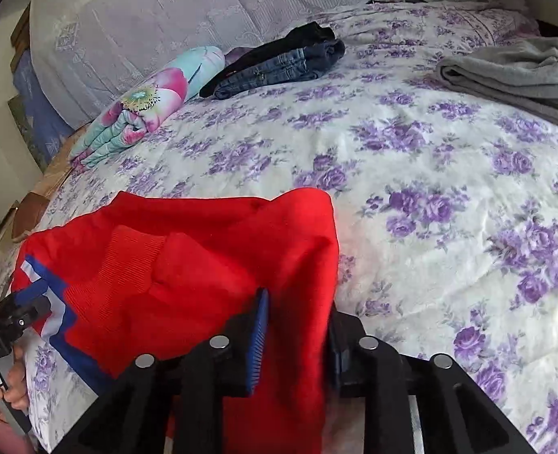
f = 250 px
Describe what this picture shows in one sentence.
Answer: A red garment lies across a bed with a purple floral sheet, with black gripper fingers in front of it and other folded fabric items farther back.
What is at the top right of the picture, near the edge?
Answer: A folded gray cloth
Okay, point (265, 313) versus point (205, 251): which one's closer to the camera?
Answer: I'd say point (265, 313).
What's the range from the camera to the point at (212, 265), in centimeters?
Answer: I'd say 13.5 centimetres.
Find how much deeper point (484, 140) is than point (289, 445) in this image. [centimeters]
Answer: Point (484, 140) is 8.8 centimetres farther back.
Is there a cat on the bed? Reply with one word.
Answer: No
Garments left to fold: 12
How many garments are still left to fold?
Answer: There are 12 garments left to fold.
